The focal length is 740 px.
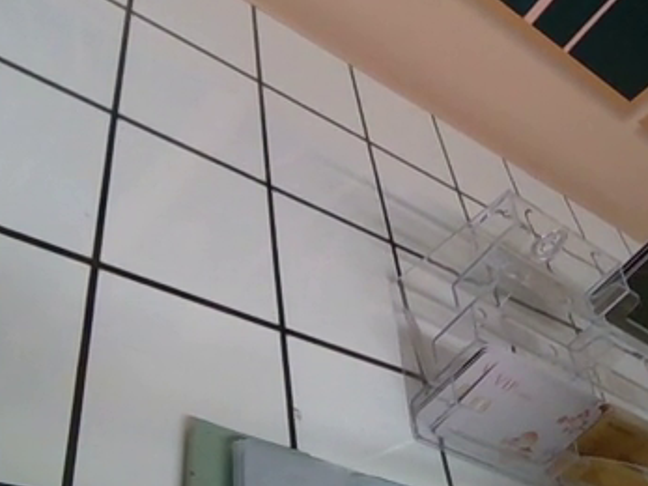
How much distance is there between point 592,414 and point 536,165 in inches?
15.04

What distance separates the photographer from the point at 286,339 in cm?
36.7

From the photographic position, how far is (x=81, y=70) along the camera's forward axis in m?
0.381

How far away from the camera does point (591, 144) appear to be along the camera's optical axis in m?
0.755

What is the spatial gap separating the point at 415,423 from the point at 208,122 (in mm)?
203

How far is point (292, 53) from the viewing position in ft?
1.824

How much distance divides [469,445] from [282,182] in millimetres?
181

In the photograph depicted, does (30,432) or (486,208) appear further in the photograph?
(486,208)

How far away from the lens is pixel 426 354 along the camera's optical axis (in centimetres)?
43.7

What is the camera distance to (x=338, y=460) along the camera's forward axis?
344 mm

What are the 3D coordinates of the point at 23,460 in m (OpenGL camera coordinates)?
(-0.098, -0.071, -0.249)

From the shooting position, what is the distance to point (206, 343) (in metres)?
0.331

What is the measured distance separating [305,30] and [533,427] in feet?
1.148

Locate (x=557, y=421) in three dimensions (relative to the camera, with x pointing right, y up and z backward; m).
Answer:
(0.128, -0.097, -0.414)

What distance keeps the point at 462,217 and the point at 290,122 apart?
0.168 meters

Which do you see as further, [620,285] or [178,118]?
[620,285]

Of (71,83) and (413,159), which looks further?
(413,159)

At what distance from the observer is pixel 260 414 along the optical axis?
32.8cm

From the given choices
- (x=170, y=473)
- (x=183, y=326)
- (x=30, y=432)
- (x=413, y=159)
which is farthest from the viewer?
(x=413, y=159)

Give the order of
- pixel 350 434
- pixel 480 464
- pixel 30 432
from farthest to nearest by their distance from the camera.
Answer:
pixel 480 464, pixel 350 434, pixel 30 432

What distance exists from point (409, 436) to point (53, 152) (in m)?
0.223

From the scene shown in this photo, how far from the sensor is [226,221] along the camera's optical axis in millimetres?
388

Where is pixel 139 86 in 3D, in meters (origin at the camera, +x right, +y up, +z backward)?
(-0.103, 0.087, -0.405)
